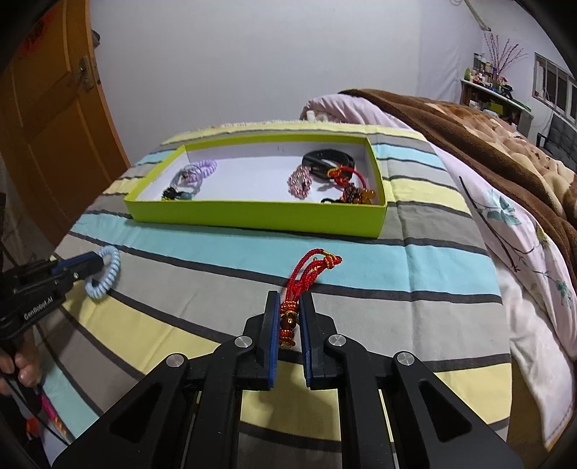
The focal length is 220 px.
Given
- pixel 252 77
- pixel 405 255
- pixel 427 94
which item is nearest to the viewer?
pixel 405 255

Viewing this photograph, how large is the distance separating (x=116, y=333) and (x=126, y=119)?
1404mm

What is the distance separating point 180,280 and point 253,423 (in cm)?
12.5

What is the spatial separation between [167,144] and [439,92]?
2.152 m

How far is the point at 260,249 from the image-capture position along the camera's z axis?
18.4 cm

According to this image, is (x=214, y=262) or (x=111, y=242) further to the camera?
(x=111, y=242)

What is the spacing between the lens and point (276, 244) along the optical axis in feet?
0.609

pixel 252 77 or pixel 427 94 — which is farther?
pixel 427 94

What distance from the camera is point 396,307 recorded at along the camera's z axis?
0.135 metres

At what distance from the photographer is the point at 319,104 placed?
0.608 metres

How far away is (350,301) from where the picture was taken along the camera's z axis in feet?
0.472

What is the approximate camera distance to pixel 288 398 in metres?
0.105

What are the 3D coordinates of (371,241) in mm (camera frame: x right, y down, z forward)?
(71, 0, 177)

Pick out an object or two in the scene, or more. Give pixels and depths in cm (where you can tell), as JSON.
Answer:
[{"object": "wooden door", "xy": [54, 126]}, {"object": "purple spiral hair tie", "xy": [205, 167]}, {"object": "red cord bracelet", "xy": [309, 265]}, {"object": "green box", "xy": [252, 216], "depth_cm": 18.7}, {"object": "pink bead bracelet", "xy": [301, 182]}, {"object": "brown blanket", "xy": [450, 119], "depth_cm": 45.6}]

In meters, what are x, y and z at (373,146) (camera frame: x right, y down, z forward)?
(0.133, -0.148, 0.301)

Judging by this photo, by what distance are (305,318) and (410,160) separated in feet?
0.917

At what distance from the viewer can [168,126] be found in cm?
105.9

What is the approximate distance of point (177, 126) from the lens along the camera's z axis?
1079mm
